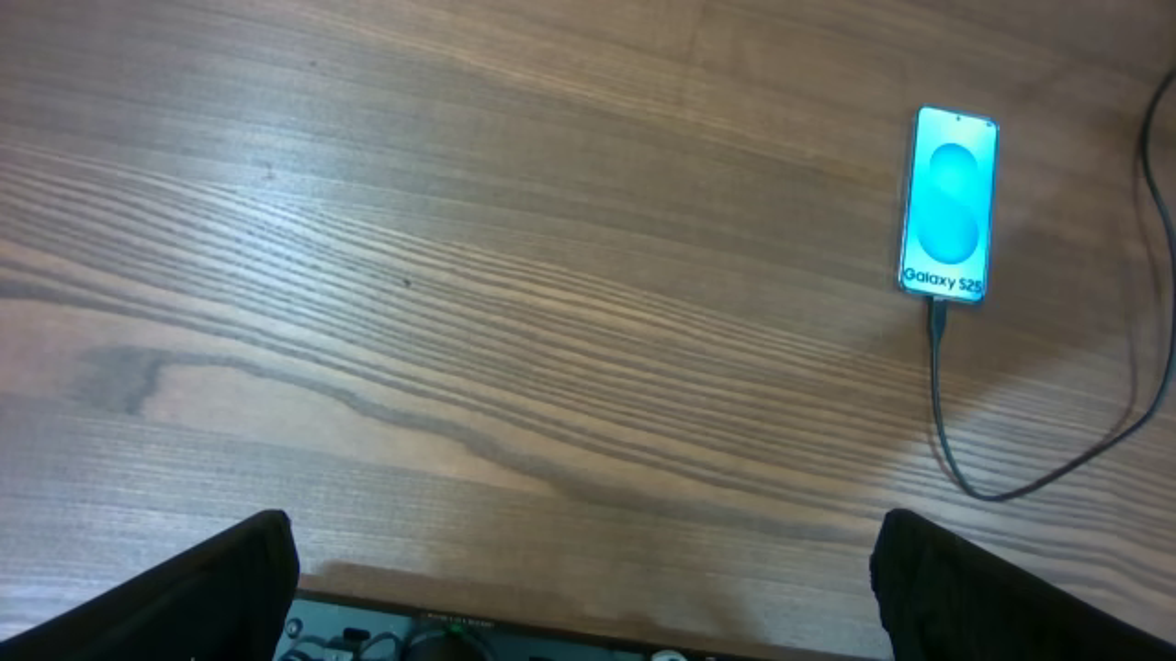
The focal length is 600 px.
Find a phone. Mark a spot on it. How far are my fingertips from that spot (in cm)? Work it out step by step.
Where the fingertips would meet: pixel (583, 542), depth ≈ 9.5 cm
Phone: pixel (958, 136), depth ≈ 45.1 cm
Forward = object depth - fingertip depth = 45.1 - 9.5 = 35.6 cm
Right of the fingertips ≈ 28.3 cm
Down from the fingertips ≈ -18.3 cm
Total distance = √(forward² + right² + down²) = √(35.6² + 28.3² + (-18.3)²) = 49.0 cm
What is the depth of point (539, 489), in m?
0.394
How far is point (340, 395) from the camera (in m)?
0.381
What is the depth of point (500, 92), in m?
0.411
